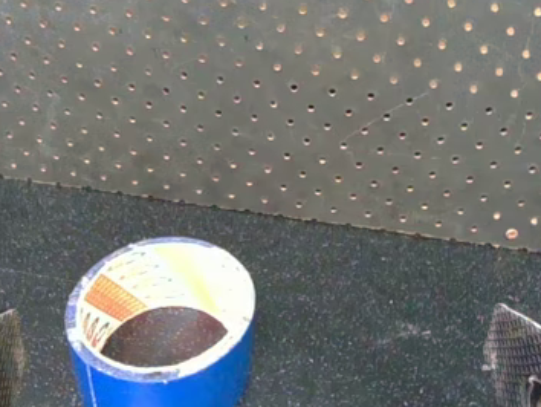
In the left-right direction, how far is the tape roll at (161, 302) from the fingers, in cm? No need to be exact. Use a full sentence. The left/right displacement of the tape roll at (161, 302) relative to the tool tip is 6 centimetres to the left.
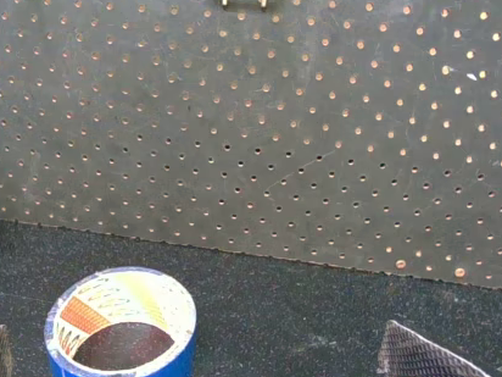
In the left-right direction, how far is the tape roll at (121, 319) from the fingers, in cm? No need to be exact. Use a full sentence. The left/right displacement of the tape roll at (121, 319) relative to the tool tip is 6 centimetres to the left.
